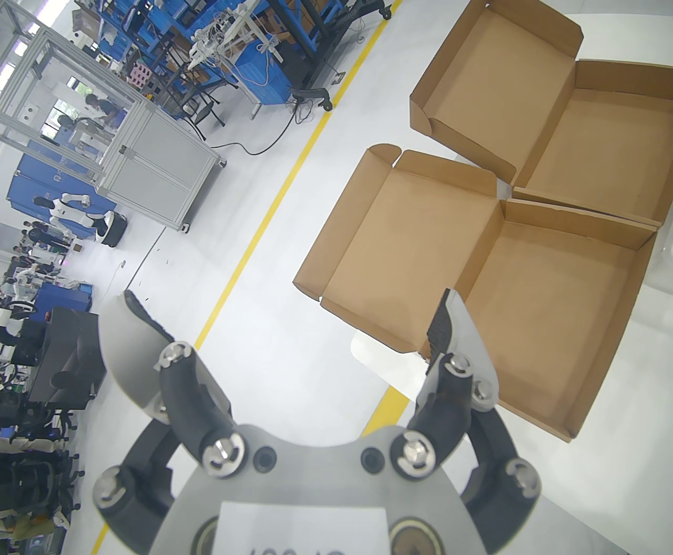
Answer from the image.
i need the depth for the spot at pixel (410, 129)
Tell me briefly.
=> In this image, the depth of the spot at pixel (410, 129) is roughly 1413 mm.
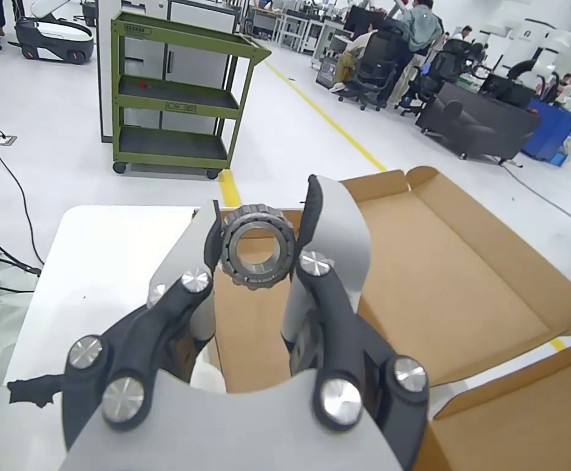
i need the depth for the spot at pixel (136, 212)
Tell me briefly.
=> In this image, the depth of the spot at pixel (136, 212) is roughly 509 mm.
